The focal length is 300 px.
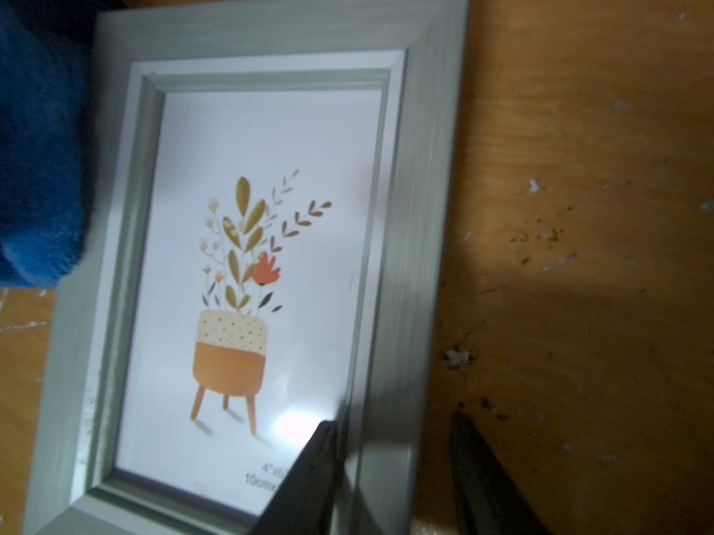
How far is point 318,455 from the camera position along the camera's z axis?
0.266 feet

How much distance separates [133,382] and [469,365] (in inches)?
4.95

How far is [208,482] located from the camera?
111 millimetres

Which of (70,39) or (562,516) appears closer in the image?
(562,516)

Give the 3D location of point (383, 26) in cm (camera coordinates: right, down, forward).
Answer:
(0.9, -7.4, 9.7)

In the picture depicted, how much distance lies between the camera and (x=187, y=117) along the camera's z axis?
123 millimetres

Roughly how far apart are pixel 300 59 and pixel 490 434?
0.431 ft

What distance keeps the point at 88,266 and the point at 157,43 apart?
8.5cm

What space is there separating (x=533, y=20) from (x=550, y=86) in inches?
0.88

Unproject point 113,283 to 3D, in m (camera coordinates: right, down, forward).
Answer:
(-0.091, 0.006, 0.122)

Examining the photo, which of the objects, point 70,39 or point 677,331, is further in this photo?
point 70,39

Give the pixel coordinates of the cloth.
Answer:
[19,161]

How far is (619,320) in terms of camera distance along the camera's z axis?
82 millimetres

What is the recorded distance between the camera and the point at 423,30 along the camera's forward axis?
93 mm

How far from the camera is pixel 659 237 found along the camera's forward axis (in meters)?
0.080

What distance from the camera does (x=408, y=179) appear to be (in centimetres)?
9.2

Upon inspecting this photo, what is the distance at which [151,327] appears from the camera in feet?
0.400
